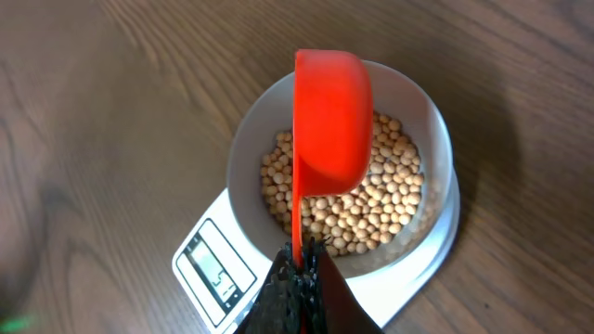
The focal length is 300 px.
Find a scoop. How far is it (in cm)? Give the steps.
Pixel: (332, 107)
Opposite edges: (293, 158), (368, 159)
Apparent size = sqrt((368 - 293)^2 + (159 - 158)^2) = 75 px
Real size ≈ 2.9 cm
Distance from the camera = focal length * real size / apparent size = 300 * 2.9 / 75 = 11.6 cm
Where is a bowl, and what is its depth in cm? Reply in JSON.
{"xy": [401, 100], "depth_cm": 16.4}
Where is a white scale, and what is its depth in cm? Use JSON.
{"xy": [221, 267], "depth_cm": 23.8}
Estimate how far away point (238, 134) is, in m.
0.18
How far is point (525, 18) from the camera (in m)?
0.22
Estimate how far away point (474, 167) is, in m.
0.20
